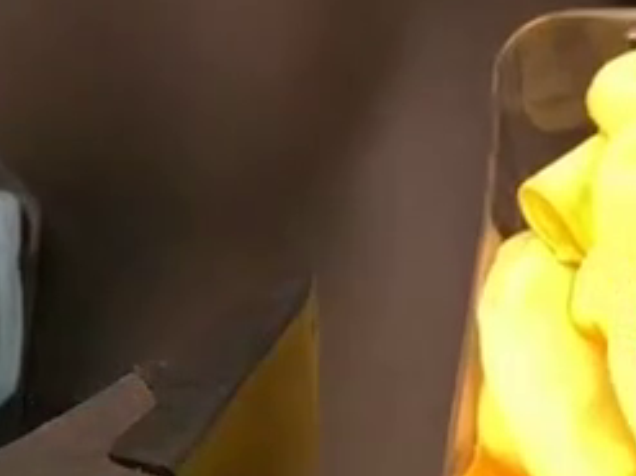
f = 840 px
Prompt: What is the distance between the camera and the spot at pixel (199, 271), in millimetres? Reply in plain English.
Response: The spot at pixel (199, 271) has a depth from the camera of 417 mm.

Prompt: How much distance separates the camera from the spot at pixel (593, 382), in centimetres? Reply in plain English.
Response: The spot at pixel (593, 382) has a depth from the camera of 26.1 cm.

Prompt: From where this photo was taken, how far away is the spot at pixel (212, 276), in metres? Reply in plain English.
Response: In this image, the depth of the spot at pixel (212, 276) is roughly 0.414 m.

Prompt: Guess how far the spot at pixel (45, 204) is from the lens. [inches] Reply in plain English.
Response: The spot at pixel (45, 204) sits 18.0 in from the camera.

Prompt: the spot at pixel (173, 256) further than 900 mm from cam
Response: No.

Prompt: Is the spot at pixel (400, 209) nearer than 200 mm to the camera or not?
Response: No.

